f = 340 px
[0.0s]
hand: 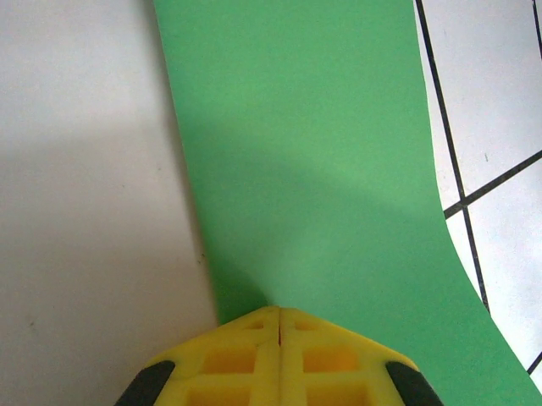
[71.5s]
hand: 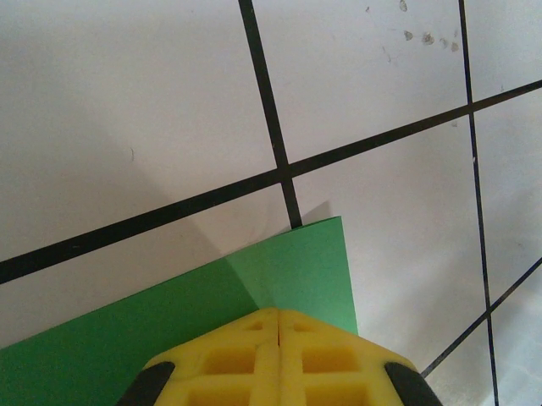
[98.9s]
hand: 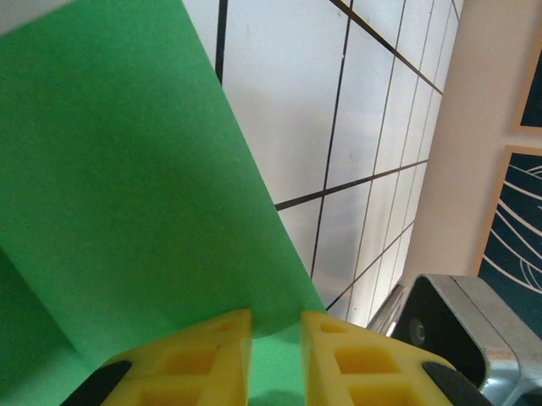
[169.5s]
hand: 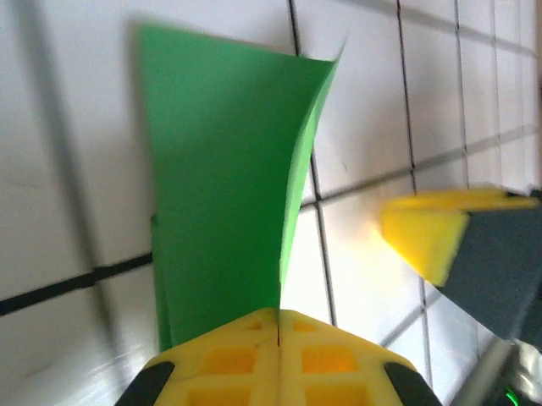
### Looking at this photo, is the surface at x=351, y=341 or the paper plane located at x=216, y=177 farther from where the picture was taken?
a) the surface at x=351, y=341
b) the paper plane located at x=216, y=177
b)

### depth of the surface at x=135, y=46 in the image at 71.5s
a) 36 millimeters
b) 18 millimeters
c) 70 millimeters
c)

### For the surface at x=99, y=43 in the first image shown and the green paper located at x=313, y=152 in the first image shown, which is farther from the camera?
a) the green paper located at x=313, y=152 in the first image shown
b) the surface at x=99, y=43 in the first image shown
a)

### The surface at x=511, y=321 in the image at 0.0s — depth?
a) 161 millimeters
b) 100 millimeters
a)

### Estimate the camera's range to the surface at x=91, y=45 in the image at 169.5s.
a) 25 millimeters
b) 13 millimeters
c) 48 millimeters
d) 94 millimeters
d)

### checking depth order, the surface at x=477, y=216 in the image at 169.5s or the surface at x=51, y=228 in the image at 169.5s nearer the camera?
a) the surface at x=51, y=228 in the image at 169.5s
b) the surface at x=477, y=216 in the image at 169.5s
a)

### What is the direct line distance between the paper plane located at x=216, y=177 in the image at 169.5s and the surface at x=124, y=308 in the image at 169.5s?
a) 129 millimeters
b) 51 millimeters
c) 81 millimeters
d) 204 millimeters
b)

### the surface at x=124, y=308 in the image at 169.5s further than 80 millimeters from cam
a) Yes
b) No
a)

